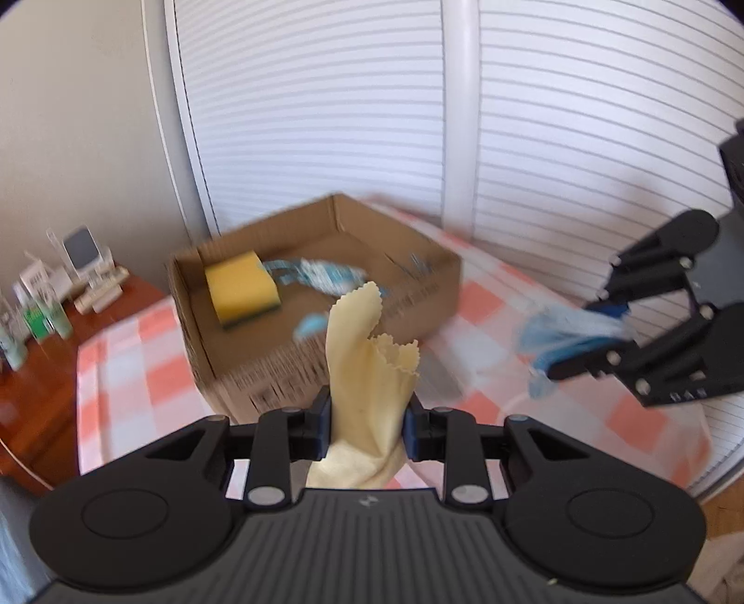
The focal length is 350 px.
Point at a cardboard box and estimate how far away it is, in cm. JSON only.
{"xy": [249, 368], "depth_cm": 22.8}
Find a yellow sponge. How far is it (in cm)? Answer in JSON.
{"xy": [241, 288], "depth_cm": 34.6}
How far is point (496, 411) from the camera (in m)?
0.272
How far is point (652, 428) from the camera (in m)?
0.219
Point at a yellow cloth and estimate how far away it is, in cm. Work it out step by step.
Location: (373, 374)
Opposite edges: (330, 383), (411, 394)
Span in the image = sqrt((411 - 330)^2 + (394 - 383)^2) = 82 px
Actual span ≈ 3.1 cm
Depth = focal length * actual span / span in the image = 350 * 3.1 / 82 = 13.2 cm
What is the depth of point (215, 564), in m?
0.038
